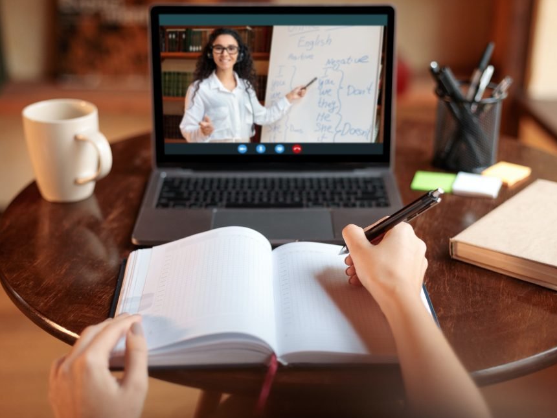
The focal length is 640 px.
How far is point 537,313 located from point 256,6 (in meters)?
0.65

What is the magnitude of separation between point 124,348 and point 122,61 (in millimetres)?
1658

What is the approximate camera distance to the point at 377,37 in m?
1.07

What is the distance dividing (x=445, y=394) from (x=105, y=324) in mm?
341

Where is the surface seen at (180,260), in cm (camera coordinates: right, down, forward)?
(-12, 7, 81)

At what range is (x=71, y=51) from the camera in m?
2.12

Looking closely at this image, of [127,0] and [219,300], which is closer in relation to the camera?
[219,300]

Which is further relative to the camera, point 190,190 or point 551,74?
point 551,74

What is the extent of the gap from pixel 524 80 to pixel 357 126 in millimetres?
1200

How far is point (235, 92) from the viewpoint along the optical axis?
1.07 m

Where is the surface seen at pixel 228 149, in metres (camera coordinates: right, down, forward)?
(-0.09, -0.10, 1.11)

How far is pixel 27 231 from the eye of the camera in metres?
0.97

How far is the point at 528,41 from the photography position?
203cm

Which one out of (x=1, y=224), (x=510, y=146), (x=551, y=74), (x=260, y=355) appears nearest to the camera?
(x=260, y=355)

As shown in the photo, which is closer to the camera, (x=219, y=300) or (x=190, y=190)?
(x=219, y=300)

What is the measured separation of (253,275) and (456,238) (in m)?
0.29

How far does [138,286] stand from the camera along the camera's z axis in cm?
79

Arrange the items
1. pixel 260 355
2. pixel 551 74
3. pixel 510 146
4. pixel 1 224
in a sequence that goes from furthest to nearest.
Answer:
pixel 551 74
pixel 510 146
pixel 1 224
pixel 260 355

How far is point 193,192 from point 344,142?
10.7 inches

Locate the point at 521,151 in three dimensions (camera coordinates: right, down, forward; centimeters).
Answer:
(48, -11, 126)

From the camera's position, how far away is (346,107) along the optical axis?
3.58ft

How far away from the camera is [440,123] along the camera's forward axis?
115 cm

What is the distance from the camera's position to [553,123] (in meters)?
1.78
